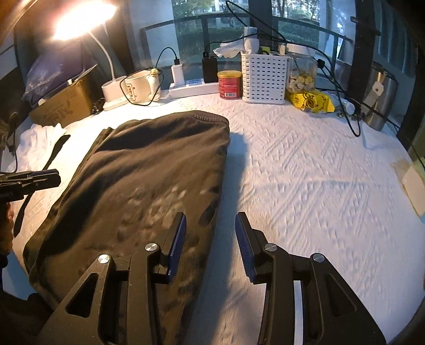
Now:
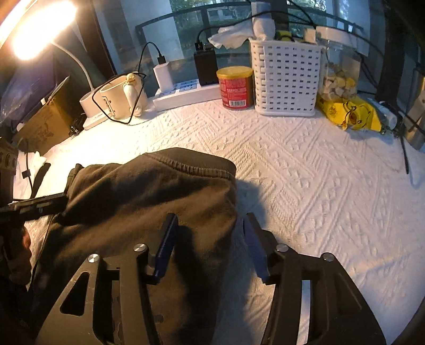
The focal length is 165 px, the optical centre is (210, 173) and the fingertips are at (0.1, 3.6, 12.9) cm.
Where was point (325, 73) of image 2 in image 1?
[290, 74]
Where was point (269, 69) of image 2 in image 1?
[252, 72]
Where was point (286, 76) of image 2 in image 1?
[263, 77]
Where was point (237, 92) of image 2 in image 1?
[230, 87]
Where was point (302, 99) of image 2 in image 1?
[274, 92]
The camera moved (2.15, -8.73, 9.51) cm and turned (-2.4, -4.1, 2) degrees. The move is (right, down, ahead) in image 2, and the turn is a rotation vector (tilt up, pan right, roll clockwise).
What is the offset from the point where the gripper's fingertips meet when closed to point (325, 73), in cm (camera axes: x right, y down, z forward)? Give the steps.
In image 1: (290, 74)
Lens distortion: too large to triangulate
Estimated depth ≈ 15.0 cm
Right of the camera ≈ 15.6 cm
Down from the camera ≈ -13.6 cm
Offset = (right, down, depth) - fingertips = (15.6, -13.6, 15.0) - (0.1, 3.6, 12.9) = (15.5, -17.2, 2.1) cm
Between the fingers? no
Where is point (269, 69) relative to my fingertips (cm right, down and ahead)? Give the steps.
In image 1: (252, 72)
Lens distortion: too large to triangulate
Estimated depth ≈ 16.7 cm
Right of the camera ≈ 7.5 cm
Down from the camera ≈ -13.2 cm
Offset = (right, down, depth) - fingertips = (7.5, -13.2, 16.7) - (0.1, 3.6, 12.9) = (7.4, -16.8, 3.8) cm
Between the fingers? no
